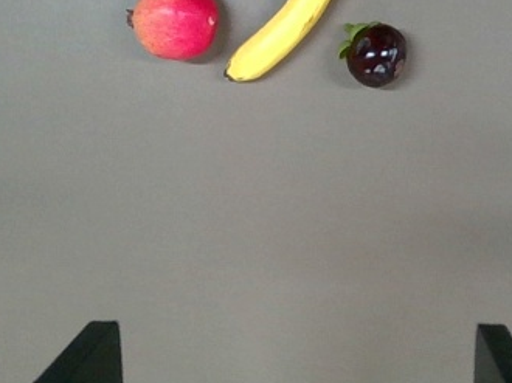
Operator: How far ahead of your fingertips is the banana, counting only the way the gripper faces (millimetres)? Answer in a sentence.
Robot: That'd be 426mm.
Operator: Should the TCP slide left or right to align with the banana? Tell me briefly.
Robot: Confirmed: left.
Operator: What is the up/down distance the TCP must travel in the tool frame to align with the banana (millimetres)? Tell me briefly.
Robot: Roughly 132mm up.
